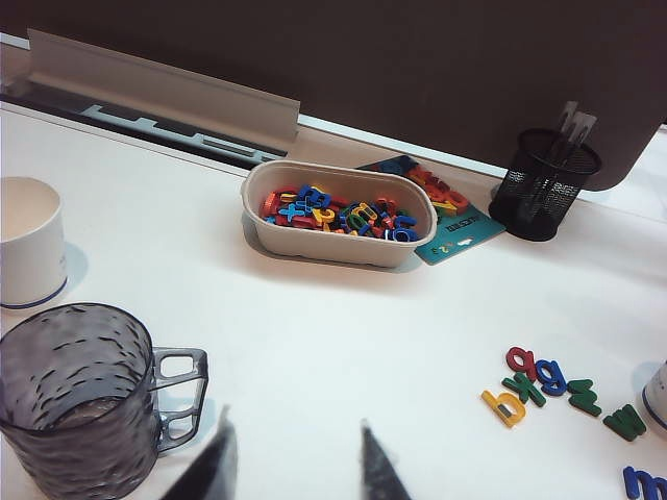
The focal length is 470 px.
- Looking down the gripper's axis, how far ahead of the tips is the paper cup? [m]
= 0.205
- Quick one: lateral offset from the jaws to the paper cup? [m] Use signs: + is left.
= +0.205
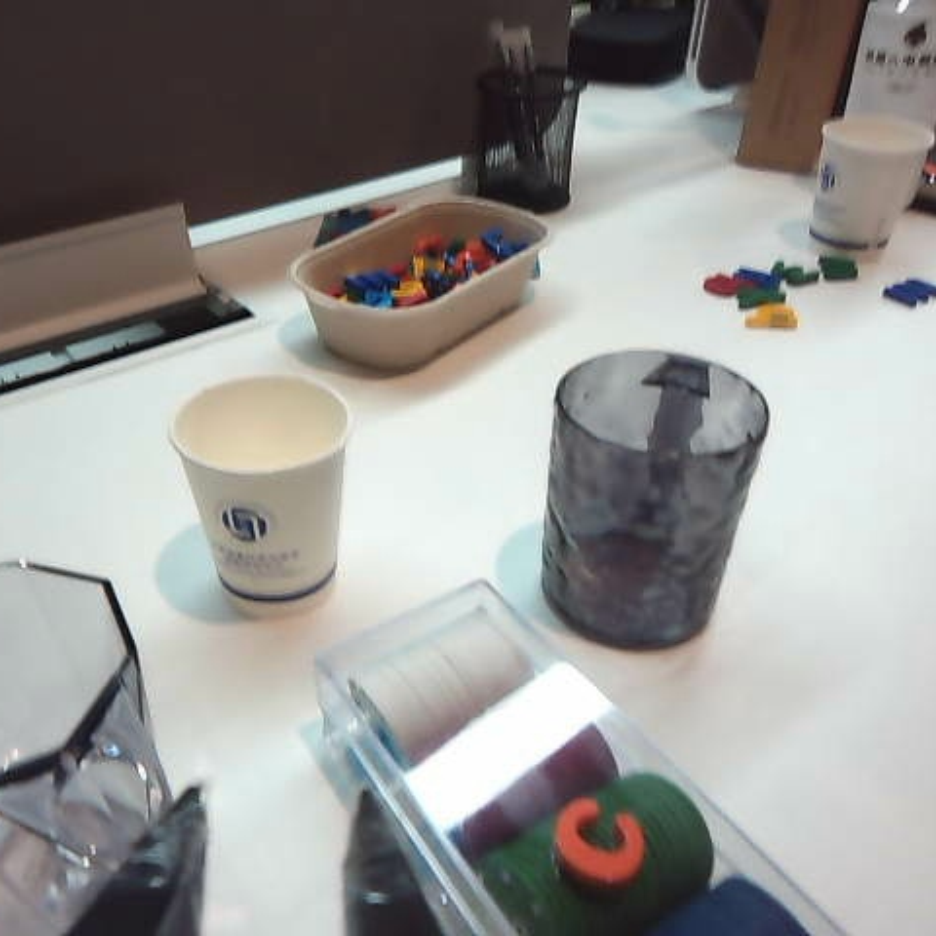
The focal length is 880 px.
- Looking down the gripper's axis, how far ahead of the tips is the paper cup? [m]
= 0.219
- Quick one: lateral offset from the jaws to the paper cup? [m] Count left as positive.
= +0.031
